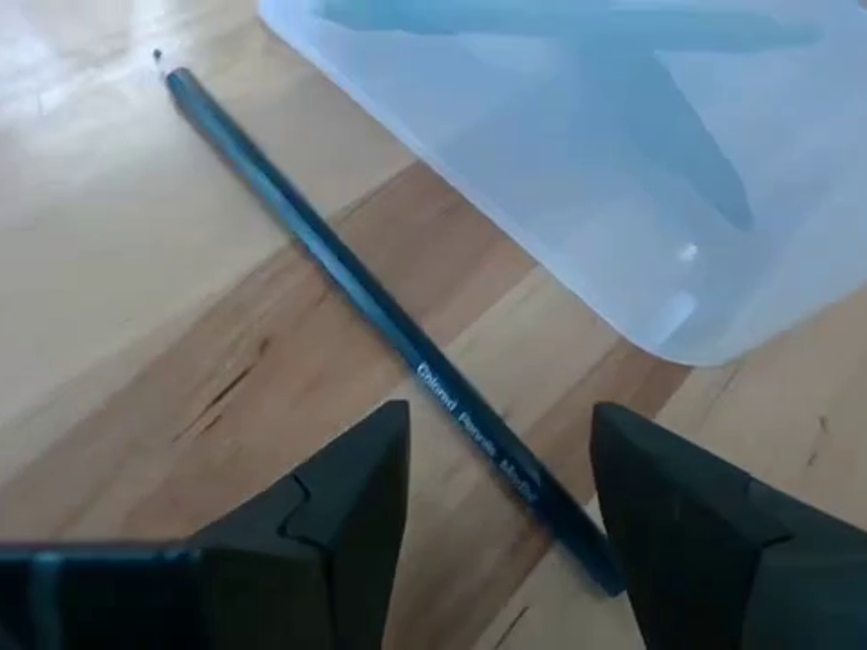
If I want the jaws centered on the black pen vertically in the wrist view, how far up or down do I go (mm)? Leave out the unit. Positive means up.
-20
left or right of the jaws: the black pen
right
